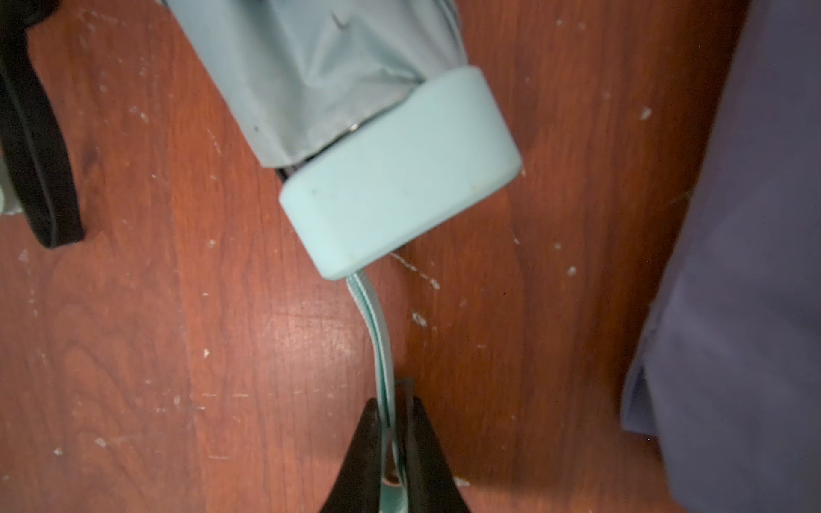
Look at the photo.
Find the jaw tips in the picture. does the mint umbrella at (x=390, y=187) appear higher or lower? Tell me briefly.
The mint umbrella at (x=390, y=187) is higher in the picture.
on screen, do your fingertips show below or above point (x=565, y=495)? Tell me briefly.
The fingertips appear above point (x=565, y=495) in the image.
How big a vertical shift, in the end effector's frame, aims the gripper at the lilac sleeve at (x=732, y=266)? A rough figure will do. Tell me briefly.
About 2 inches up.
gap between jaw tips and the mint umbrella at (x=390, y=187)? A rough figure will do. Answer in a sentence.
The mint umbrella at (x=390, y=187) is 3 inches away.
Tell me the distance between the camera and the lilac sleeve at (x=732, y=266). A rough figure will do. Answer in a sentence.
The camera is 2 inches from the lilac sleeve at (x=732, y=266).
